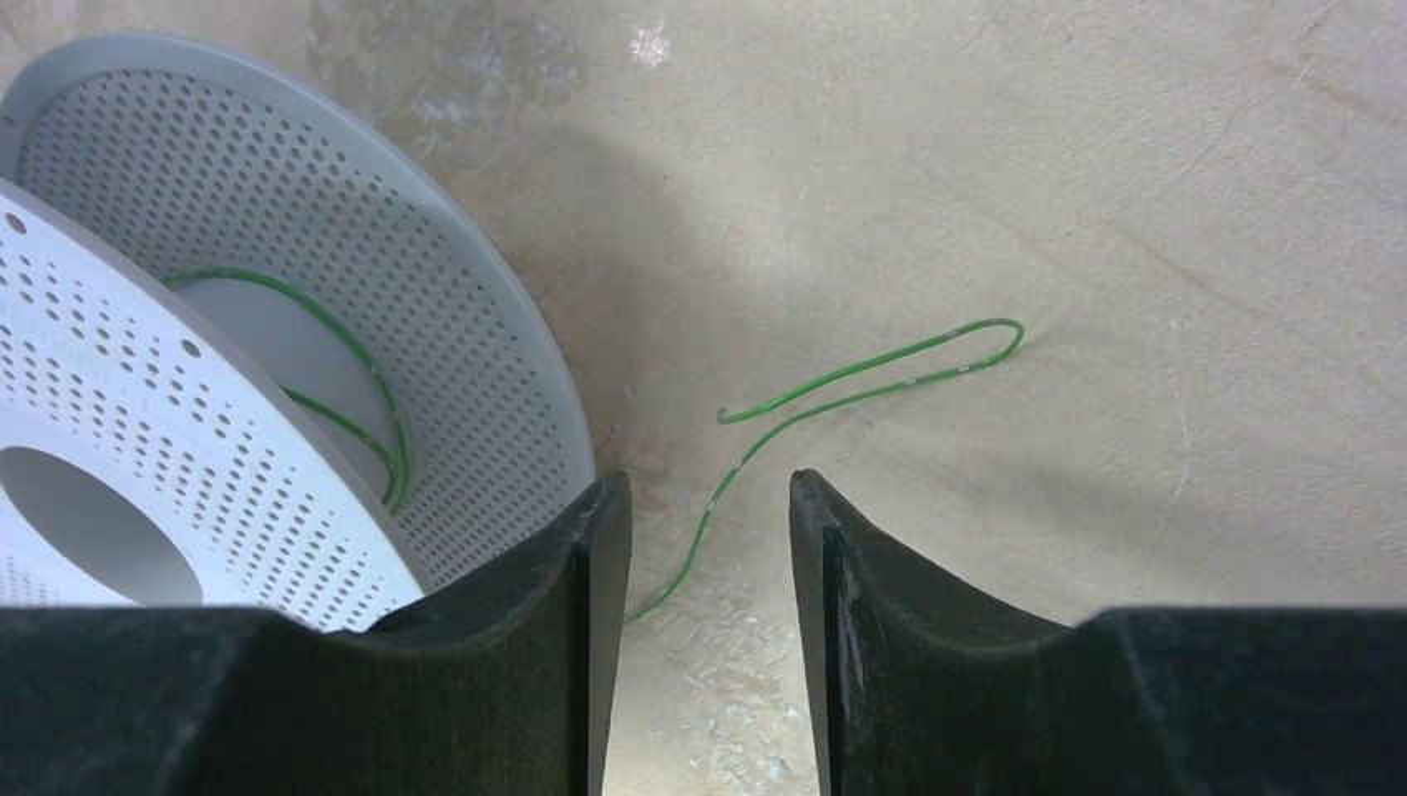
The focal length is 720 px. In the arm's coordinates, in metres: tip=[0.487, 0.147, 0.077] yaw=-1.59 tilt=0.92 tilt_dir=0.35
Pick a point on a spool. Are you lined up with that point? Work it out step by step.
Spool: pixel (188, 166)
Going straight down, the gripper lands at: (803, 452)
Gap right in the picture ≈ -0.131 m
Gap up in the picture ≈ 0.073 m
Picture right, in the arm's axes = (cos(yaw), sin(yaw)) = (cos(-1.59), sin(-1.59)) = (-0.019, -1.000)
Picture up, in the arm's axes = (-sin(yaw), cos(yaw)) = (1.000, -0.019)
Move = gap right × picture right + gap up × picture up = -0.131 × (-0.019, -1.000) + 0.073 × (1.000, -0.019) = (0.075, 0.130) m
Target = tip + move = (0.487, 0.147) + (0.075, 0.130) = (0.562, 0.277) m
Length of the move = √(0.075² + 0.130²) = 0.150 m
Lined up (within 0.02 m)? 0.150 ≥ 0.02, so no
